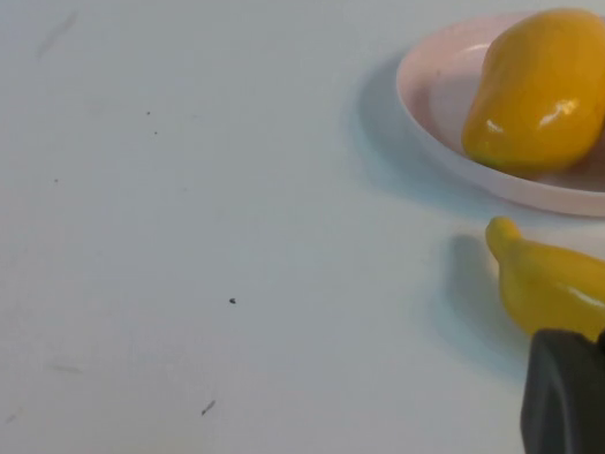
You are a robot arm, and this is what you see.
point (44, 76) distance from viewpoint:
44.5 cm
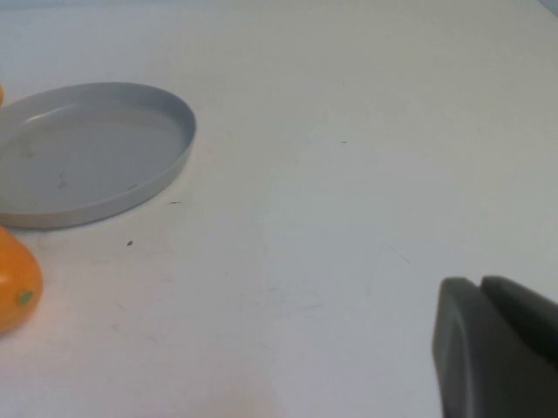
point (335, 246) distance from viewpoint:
34.3 cm
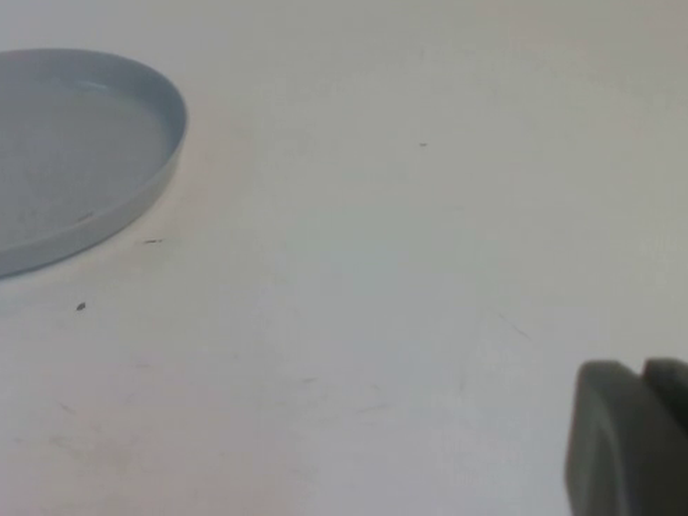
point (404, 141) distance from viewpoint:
44.8 cm
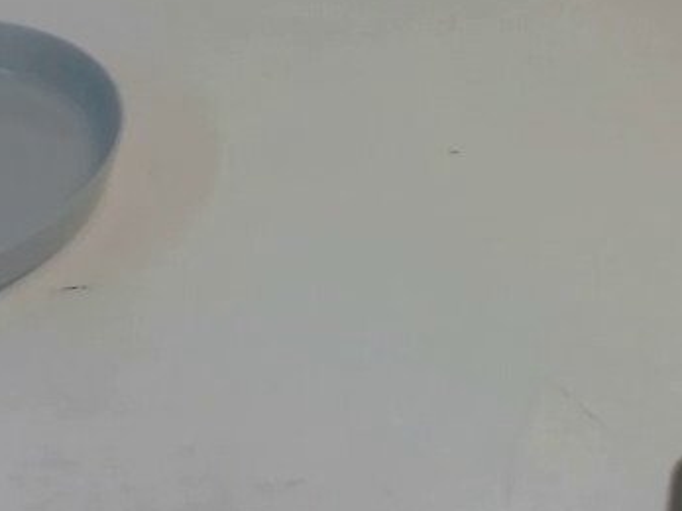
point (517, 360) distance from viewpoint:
35.2 cm
